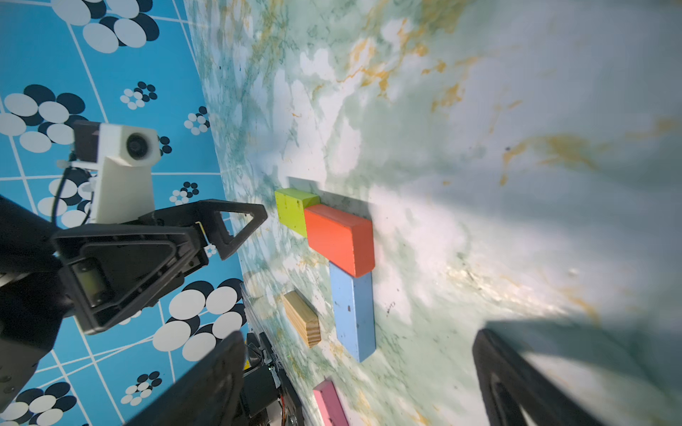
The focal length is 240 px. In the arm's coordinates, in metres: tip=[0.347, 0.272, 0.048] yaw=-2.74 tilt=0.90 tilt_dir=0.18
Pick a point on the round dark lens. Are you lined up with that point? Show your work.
Round dark lens: pixel (131, 148)
Where the gripper would land if lowered straight down: (416, 302)
Gap right in the image ≈ -0.227 m
Gap up in the image ≈ 0.063 m
Image right, in the arm's axes = (cos(yaw), sin(yaw)) = (cos(-2.74), sin(-2.74)) = (-0.920, -0.391)
Image up, in the arm's axes = (-sin(yaw), cos(yaw)) = (0.391, -0.920)
Move = gap right * image right + gap up * image up = -0.227 * (-0.920, -0.391) + 0.063 * (0.391, -0.920) = (0.233, 0.031) m
Target = tip + move = (0.347, 0.272) + (0.233, 0.031) = (0.580, 0.303) m
Distance to move = sqrt(0.233^2 + 0.031^2) = 0.235 m
Lined up (within 0.02 m)? 0.235 >= 0.02, so no
